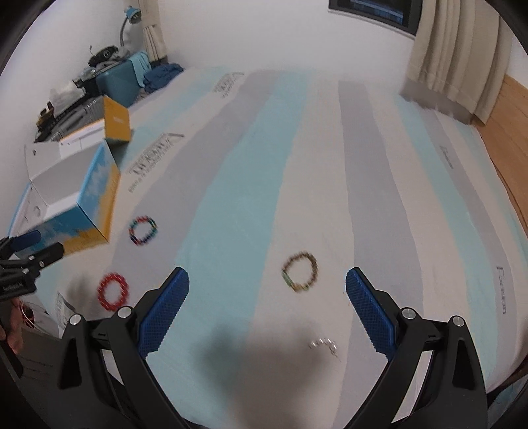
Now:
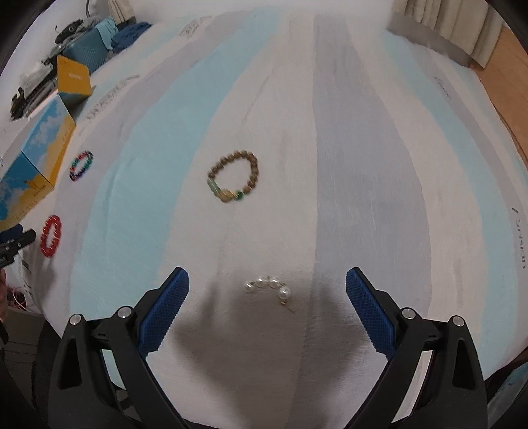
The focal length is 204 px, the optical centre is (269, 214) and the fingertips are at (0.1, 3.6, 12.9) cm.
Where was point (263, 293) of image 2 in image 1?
[321, 347]
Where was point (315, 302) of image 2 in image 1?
[352, 351]
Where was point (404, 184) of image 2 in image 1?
[409, 269]
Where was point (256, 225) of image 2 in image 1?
[317, 306]
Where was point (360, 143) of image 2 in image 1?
[381, 238]
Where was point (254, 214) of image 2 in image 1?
[316, 299]
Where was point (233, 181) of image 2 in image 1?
[301, 276]
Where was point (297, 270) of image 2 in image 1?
[341, 332]
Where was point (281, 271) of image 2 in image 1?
[332, 333]
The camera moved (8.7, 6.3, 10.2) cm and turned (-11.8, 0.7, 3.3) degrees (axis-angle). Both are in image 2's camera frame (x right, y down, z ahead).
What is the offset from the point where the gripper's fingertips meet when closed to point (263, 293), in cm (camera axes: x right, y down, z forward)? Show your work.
Match in image 1: (321, 347)
Lens distortion: too large to triangulate
Estimated depth: about 17.3 cm
Right of the camera: about -0.5 cm
Down from the camera: about 7.1 cm
Offset = (right, down, depth) - fingertips = (-0.5, 7.1, 17.3) - (0.1, 3.6, 12.9) = (-0.6, 3.5, 4.4) cm
Between the fingers? no
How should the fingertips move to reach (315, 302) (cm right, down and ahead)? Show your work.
Match in image 1: (352, 351)
Lens distortion: too large to triangulate
Estimated depth: about 16.9 cm
Right of the camera: about 4.2 cm
Down from the camera: about 7.9 cm
Offset = (right, down, depth) - fingertips = (4.2, 7.9, 16.9) - (0.1, 3.6, 12.9) = (4.1, 4.3, 4.0) cm
Between the fingers? no
